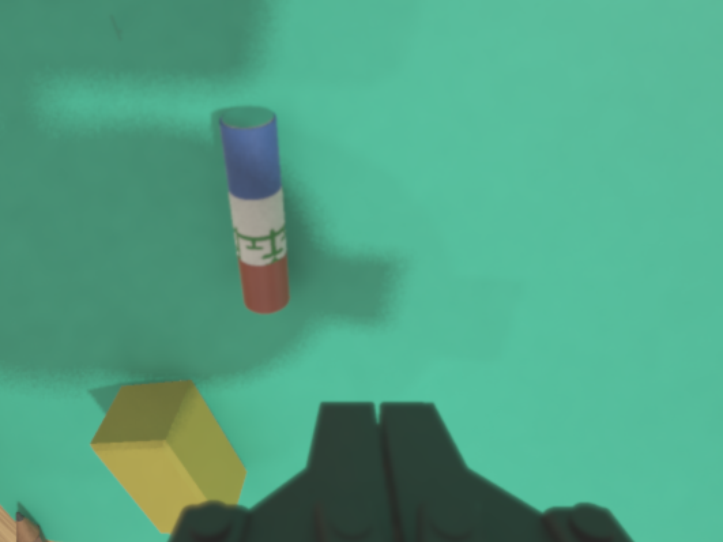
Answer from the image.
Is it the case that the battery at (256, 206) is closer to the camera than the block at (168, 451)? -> yep
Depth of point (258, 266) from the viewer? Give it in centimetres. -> 12 cm
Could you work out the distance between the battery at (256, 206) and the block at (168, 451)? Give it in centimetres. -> 7 cm
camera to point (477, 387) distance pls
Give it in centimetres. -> 15 cm
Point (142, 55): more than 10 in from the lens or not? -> nope
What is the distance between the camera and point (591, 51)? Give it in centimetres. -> 10 cm
